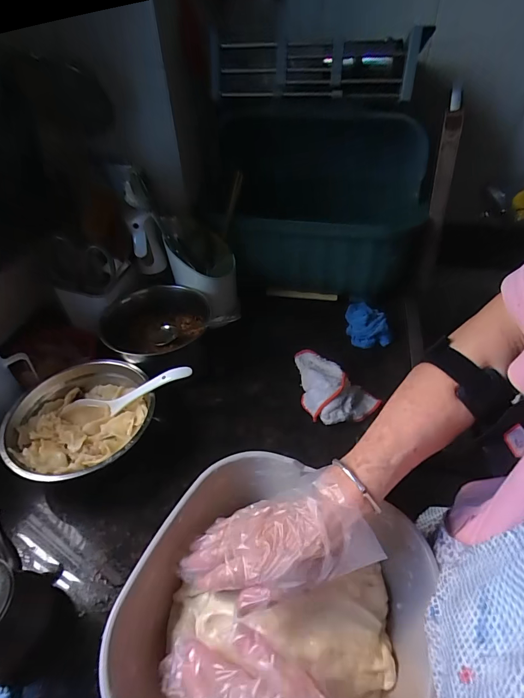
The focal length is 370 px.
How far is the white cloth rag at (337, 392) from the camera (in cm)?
58.9
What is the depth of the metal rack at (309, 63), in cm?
60.2
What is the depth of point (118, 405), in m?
0.511
